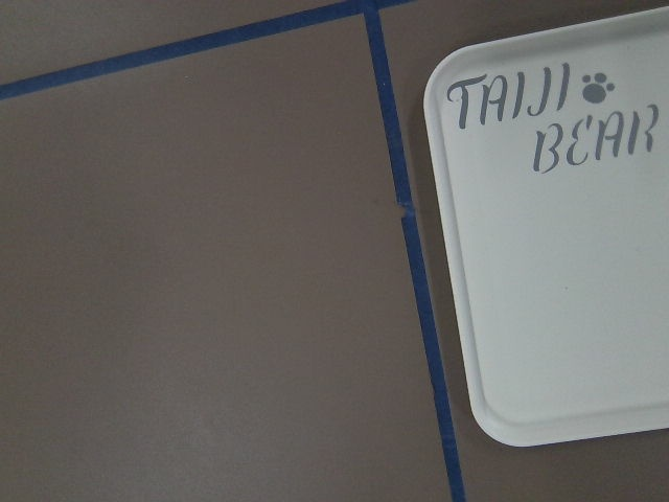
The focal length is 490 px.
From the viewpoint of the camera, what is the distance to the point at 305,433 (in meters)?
0.36

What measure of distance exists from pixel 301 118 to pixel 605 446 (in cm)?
31.0

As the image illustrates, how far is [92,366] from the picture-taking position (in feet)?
1.20

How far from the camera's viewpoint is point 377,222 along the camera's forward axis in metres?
0.34

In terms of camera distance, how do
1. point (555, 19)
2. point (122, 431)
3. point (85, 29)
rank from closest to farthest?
1. point (555, 19)
2. point (85, 29)
3. point (122, 431)

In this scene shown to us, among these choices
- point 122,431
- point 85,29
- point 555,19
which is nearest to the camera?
point 555,19

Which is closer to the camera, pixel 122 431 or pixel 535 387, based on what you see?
pixel 535 387

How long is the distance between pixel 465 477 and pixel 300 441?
0.12m

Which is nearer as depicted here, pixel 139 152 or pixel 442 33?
pixel 442 33

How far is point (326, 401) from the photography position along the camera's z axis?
353 millimetres

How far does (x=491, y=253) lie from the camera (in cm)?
32.8

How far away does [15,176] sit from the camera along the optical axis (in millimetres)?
353

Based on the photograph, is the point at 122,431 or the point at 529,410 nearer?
the point at 529,410

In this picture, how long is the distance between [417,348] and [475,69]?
0.19 metres

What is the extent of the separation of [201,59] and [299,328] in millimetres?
198

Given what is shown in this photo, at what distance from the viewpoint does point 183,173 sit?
0.34m

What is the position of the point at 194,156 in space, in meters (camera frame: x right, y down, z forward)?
(-0.098, -0.068, 0.340)

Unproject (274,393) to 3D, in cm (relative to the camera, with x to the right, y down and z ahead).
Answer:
(-4.4, 10.2, 35.6)

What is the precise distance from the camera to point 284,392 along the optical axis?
1.165 feet

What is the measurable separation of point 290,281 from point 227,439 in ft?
0.43

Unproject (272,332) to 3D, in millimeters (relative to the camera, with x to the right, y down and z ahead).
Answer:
(-45, 56, 350)

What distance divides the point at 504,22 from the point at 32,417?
17.50 inches

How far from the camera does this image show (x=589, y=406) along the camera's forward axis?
33.4 centimetres
